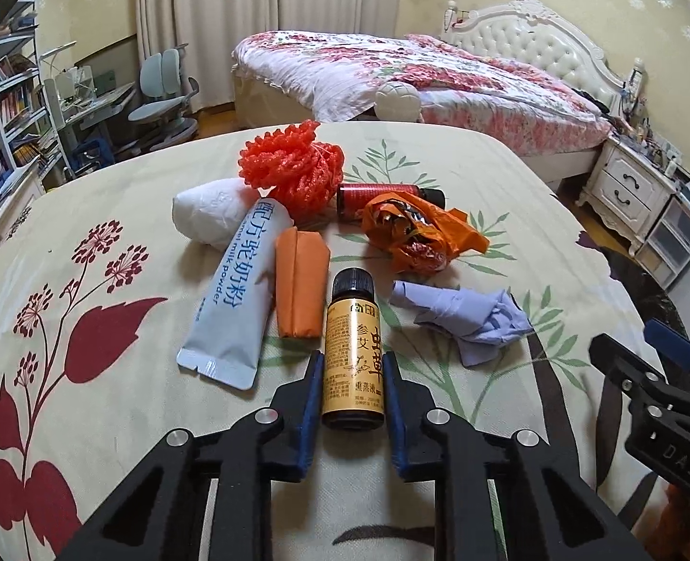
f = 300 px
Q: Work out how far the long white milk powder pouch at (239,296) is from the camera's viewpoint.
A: 12.7 cm
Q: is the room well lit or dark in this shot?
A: fairly well lit
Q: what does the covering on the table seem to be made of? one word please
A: fabric
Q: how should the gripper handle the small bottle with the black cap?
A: close the jaws gently around its sides and keep it steady so it doesn't slip or roll.
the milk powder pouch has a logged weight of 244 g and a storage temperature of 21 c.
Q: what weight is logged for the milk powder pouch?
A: the logged weight of the milk powder pouch is 244 g.
